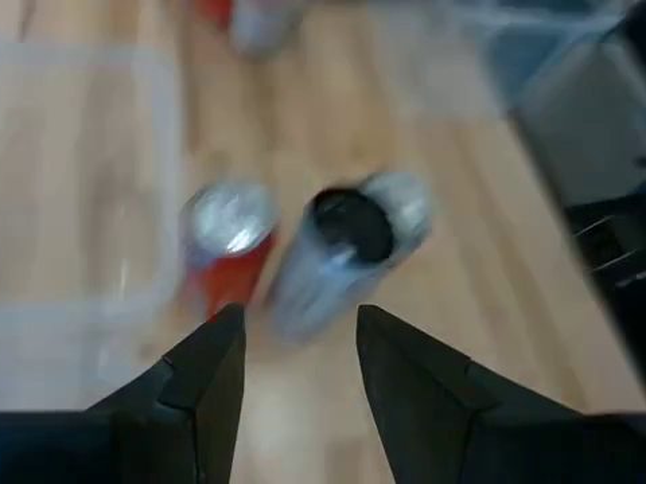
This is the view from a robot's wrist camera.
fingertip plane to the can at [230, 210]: 17 centimetres
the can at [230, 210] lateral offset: 3 centimetres left
